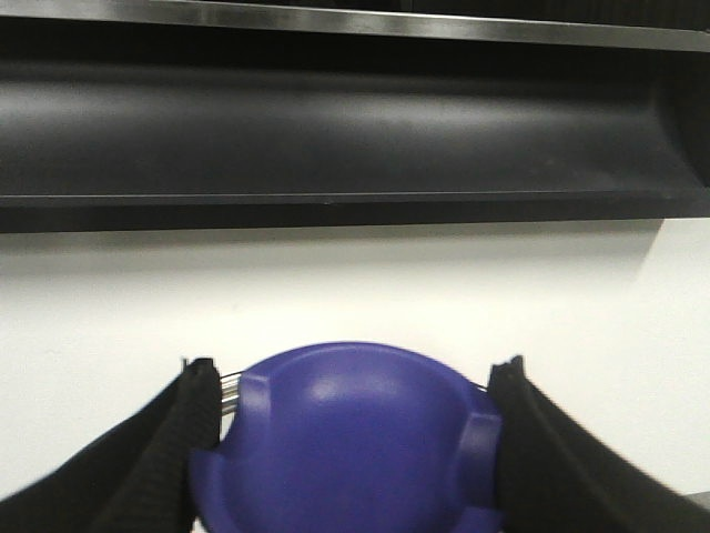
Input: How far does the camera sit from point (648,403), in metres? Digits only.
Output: 0.519
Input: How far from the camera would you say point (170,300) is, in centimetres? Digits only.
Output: 41.3
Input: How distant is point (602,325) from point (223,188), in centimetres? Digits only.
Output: 35.8
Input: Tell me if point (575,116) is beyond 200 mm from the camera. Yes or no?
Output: yes
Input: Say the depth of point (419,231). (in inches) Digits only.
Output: 17.6
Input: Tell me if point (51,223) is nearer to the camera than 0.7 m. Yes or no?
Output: yes
